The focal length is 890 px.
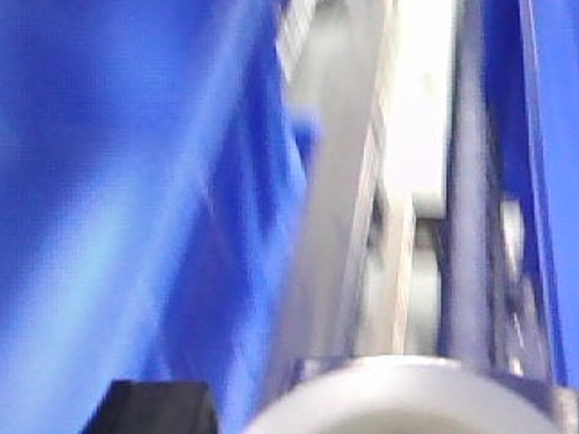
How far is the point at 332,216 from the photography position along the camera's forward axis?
1.631 ft

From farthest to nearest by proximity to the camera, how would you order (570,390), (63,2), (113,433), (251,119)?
1. (63,2)
2. (251,119)
3. (570,390)
4. (113,433)

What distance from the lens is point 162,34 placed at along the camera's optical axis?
506 millimetres

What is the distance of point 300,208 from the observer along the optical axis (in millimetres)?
504

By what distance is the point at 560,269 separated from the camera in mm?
241

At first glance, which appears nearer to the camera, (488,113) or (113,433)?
(113,433)

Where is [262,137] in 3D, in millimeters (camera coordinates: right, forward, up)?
(-13, 447, 40)

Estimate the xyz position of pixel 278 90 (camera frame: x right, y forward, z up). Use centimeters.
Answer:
(-0.6, 47.1, 6.7)

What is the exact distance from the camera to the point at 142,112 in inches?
21.45

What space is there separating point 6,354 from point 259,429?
39.1cm

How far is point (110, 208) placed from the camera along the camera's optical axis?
0.527 meters

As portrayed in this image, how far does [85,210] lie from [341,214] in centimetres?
14.5

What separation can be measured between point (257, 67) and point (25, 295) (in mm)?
182

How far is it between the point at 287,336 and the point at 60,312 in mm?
124

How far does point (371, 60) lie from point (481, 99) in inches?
3.77

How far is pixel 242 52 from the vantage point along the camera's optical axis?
386 millimetres

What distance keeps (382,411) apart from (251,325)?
350mm

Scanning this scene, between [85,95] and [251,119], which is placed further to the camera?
[85,95]

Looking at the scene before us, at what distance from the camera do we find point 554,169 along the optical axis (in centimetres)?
27.6

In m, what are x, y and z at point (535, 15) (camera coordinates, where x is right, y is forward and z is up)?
(0.099, 0.351, 0.082)

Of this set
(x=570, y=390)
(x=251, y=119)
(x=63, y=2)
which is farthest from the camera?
(x=63, y=2)

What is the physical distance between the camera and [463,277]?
472 millimetres

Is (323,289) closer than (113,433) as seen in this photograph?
No
